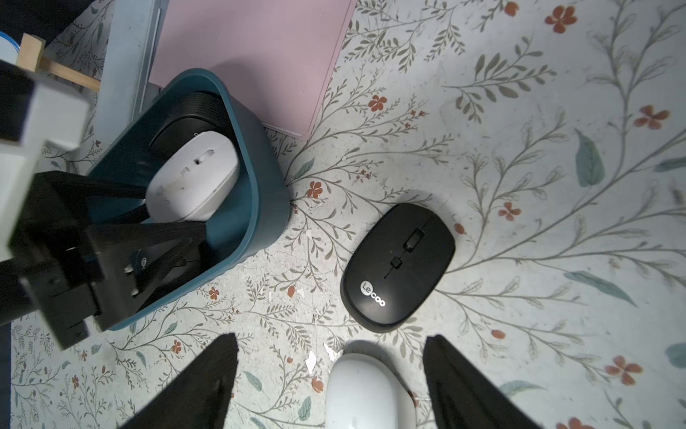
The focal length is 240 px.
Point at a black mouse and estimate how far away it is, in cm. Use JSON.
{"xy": [401, 258], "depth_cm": 16.9}
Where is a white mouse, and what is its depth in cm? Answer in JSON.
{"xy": [196, 177], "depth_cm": 20.0}
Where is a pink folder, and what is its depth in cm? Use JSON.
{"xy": [268, 45], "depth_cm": 25.1}
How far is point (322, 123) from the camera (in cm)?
22.9
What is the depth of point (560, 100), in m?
0.16
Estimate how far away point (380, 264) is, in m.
0.17
